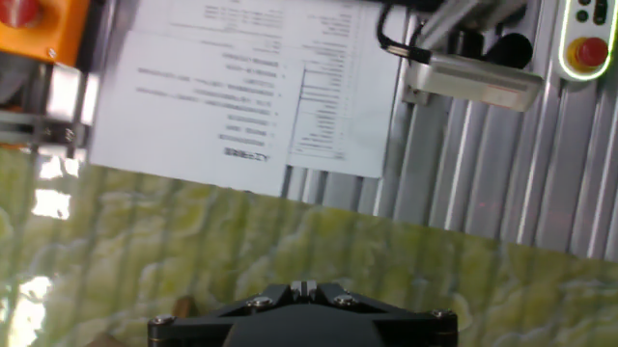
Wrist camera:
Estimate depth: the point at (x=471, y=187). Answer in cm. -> About 48.1 cm
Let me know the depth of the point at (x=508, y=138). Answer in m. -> About 0.481 m
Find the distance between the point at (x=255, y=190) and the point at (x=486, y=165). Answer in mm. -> About 255 mm
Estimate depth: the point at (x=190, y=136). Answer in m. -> About 0.478 m
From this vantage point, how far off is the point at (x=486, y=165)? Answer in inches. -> About 18.9 in
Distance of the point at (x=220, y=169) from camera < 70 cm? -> Yes
